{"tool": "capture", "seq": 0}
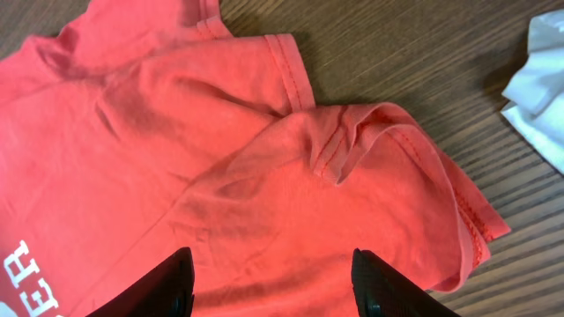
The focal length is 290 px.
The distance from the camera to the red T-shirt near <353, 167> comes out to 0.157 m.
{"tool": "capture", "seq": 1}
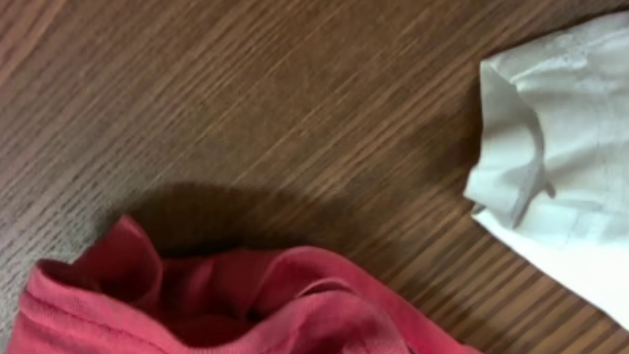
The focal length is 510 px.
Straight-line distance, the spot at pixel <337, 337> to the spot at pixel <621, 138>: 0.092 m.
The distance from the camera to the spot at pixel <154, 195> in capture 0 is 0.224 m.
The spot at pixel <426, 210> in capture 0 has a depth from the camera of 0.158 m.
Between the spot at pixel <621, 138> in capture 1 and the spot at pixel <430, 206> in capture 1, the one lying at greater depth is the spot at pixel <430, 206> in capture 1.
